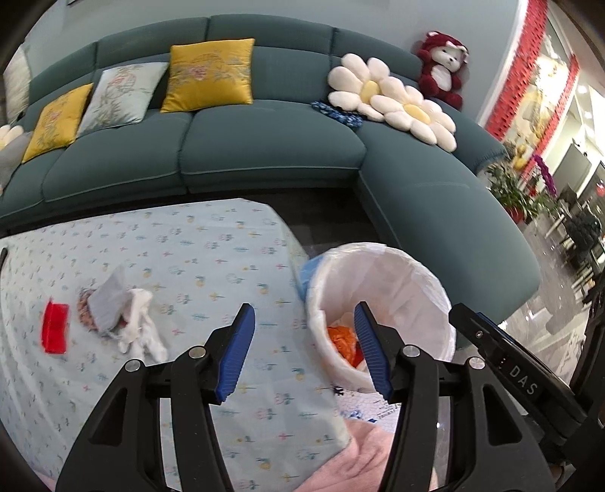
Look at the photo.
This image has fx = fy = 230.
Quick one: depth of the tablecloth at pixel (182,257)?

I'd say 34.4 centimeters.

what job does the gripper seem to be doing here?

it looks like it's clearing items off the table into a bin.

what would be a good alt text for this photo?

a gripper hovers over a patterned tablecloth and a lined bin, with a green sofa behind.

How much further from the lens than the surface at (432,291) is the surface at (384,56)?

The surface at (384,56) sits 67.9 centimeters further back.

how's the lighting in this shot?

bright and fairly even

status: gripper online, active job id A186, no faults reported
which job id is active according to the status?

A186

